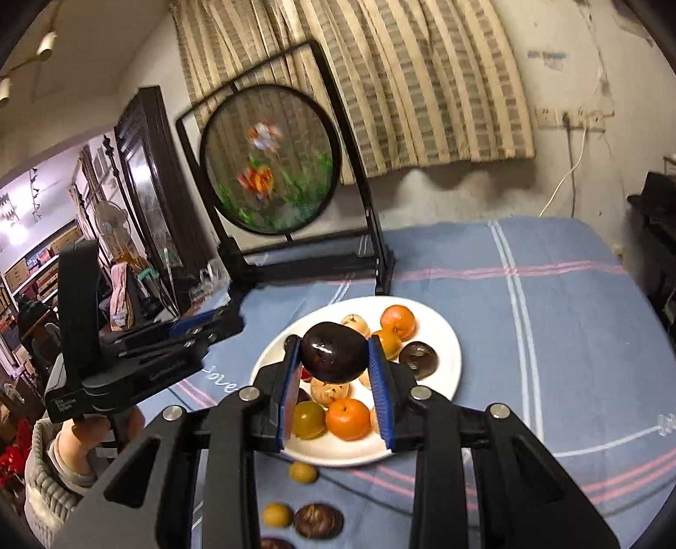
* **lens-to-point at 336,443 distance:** 231 mm
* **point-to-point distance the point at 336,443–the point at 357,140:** 896 mm
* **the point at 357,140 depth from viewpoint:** 850 mm
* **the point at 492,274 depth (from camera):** 364 mm
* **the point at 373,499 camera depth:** 170 mm
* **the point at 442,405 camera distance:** 68 mm
